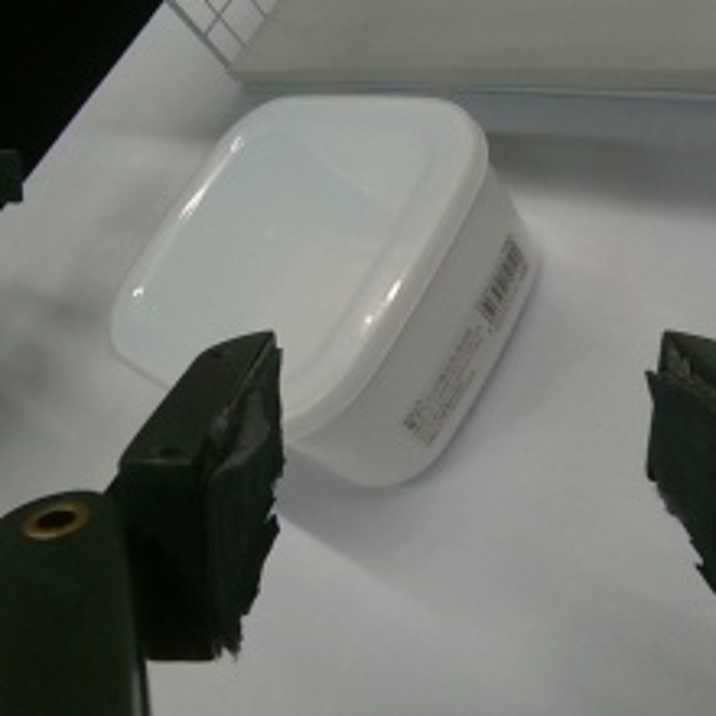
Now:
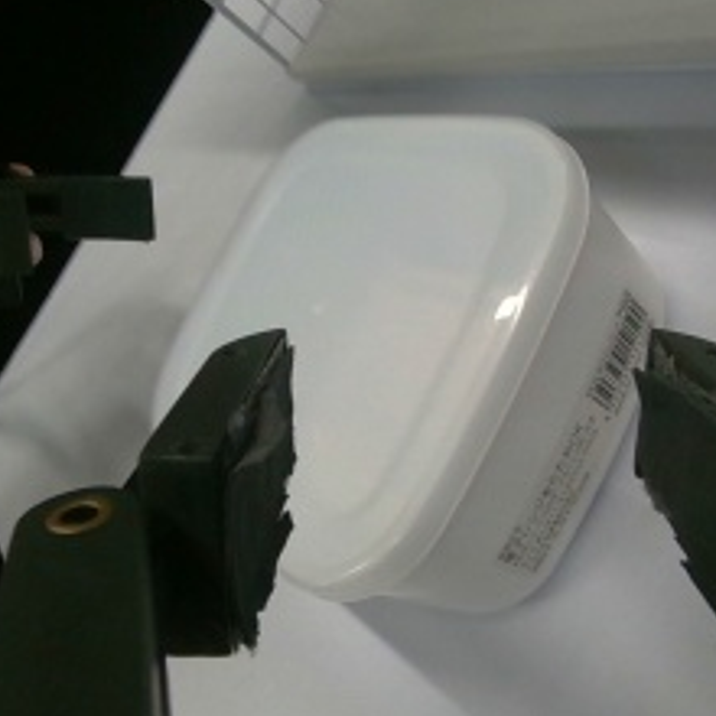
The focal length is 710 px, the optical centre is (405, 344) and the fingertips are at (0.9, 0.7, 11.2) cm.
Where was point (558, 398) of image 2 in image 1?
[452, 308]
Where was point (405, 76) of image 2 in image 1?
[336, 81]
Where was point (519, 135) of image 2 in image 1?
[441, 110]
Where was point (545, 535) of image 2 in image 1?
[439, 415]
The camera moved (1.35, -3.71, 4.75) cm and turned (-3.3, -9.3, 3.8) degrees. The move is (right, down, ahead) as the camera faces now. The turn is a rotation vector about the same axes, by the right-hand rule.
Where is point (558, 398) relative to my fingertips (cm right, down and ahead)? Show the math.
Match in image 1: (452, 308)
Lens distortion: small
Without the rotation = (452, 308) rotated by (3.3, 9.3, -3.8) degrees = (567, 258)
Parallax in y = 258 - 398 = -140 px
Pixels from centre = 258 - 344 = -86 px
Depth = (focal length * move down - pixels from centre * move ahead) / parallax = (710 * (-3.71) - (-86) * 4.75) / (-140) = (-2634.1 - (-408.5)) / (-140) = -2225.6 / (-140) = 15.9 cm
Right of the camera = (x - centre x) * depth / focal length = (558 - 405) * 15.9 / 710 = 3.4 cm
Down from the camera = (y - centre y) * depth / focal length = (398 - 344) * 15.9 / 710 = 1.2 cm
From the fingertips = (right, down, depth) - fingertips = (3.4, 1.2, 15.9) - (0.9, 0.7, 11.2) = (2.5, 0.5, 4.7) cm
Between the fingers? no
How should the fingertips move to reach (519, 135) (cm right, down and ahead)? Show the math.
Match in image 1: (441, 110)
Lens distortion: small
Without the rotation = (441, 110) rotated by (3.3, 9.3, -3.8) degrees = (543, 53)
Parallax in y = 53 - 135 = -82 px
Pixels from centre = 53 - 344 = -291 px
Depth = (focal length * move down - pixels from centre * move ahead) / parallax = (710 * (-3.71) - (-291) * 4.75) / (-82) = (-2634.1 - (-1382.25)) / (-82) = -1251.85 / (-82) = 15.3 cm
Right of the camera = (x - centre x) * depth / focal length = (519 - 405) * 15.3 / 710 = 2.5 cm
Down from the camera = (y - centre y) * depth / focal length = (135 - 344) * 15.3 / 710 = -4.5 cm
From the fingertips = (right, down, depth) - fingertips = (2.5, -4.5, 15.3) - (0.9, 0.7, 11.2) = (1.6, -5.2, 4.1) cm
Between the fingers? no
